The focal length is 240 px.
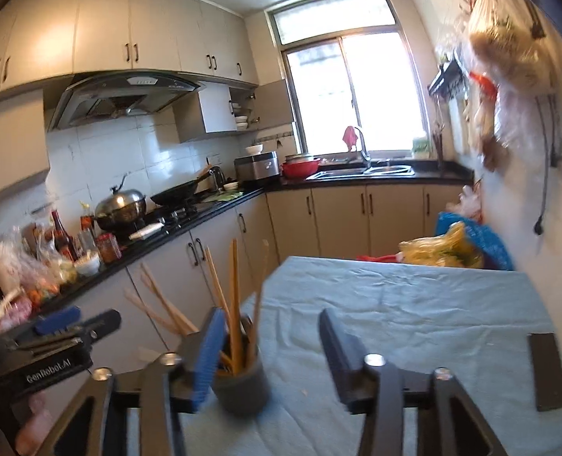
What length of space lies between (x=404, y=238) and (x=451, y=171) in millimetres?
597

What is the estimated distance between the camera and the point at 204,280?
1.230m

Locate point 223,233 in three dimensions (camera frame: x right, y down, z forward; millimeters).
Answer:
(-330, 28, 1367)

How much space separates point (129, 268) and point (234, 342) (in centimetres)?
79.8

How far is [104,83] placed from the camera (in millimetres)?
724

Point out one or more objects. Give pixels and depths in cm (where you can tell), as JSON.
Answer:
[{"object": "cup", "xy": [242, 384], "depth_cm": 22.8}, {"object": "dark flat block", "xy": [548, 372]}]

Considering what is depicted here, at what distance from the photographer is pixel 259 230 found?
1.702 m

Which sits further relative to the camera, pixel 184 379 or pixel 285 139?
pixel 285 139

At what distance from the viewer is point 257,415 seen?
0.825 feet

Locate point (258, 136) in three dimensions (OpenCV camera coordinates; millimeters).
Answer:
(-212, -893, 2219)

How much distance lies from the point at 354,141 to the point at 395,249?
0.815 m

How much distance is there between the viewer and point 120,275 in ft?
2.609

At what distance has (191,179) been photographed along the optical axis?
71.61 inches

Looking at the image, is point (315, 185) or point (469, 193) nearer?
point (469, 193)

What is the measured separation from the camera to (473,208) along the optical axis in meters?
0.928

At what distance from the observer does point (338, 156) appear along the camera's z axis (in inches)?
80.73

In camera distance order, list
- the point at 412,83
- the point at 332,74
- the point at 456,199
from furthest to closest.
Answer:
1. the point at 332,74
2. the point at 412,83
3. the point at 456,199

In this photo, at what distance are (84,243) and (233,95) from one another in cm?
180.8
